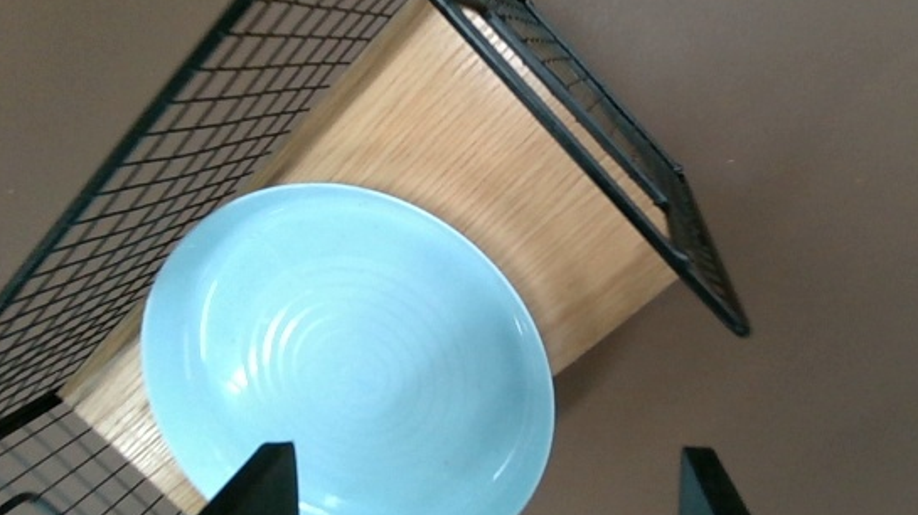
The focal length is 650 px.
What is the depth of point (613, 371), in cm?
45.2
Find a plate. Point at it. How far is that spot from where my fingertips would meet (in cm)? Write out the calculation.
Where the fingertips would meet: pixel (495, 463), depth ≈ 16.4 cm
Plate: pixel (322, 317), depth ≈ 27.4 cm
Ahead = object depth - fingertip depth = 27.4 - 16.4 = 11.0 cm
Right of the fingertips ≈ -8.0 cm
Down from the fingertips ≈ -2.2 cm
Total distance = √(ahead² + right² + down²) = √(11.0² + (-8.0)² + (-2.2)²) = 13.8 cm
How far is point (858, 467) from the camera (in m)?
0.443
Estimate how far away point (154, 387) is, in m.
0.264
